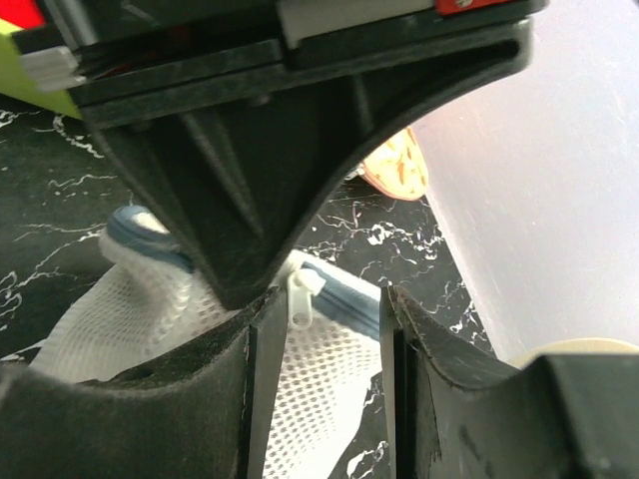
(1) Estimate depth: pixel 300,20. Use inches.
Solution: 3.2
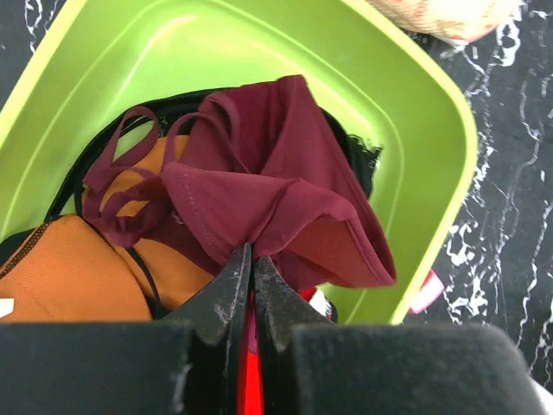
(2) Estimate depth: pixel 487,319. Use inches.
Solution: 15.1
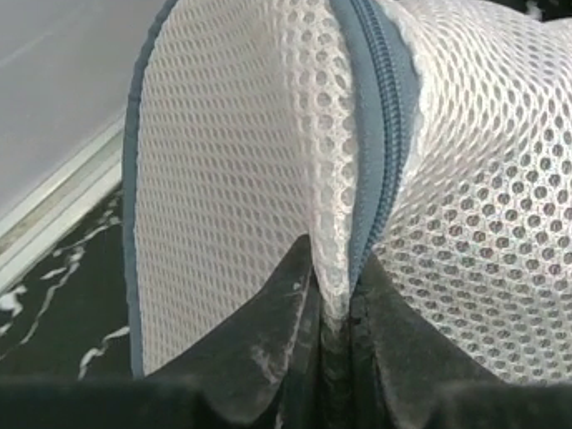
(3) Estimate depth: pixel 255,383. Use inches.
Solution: 3.1
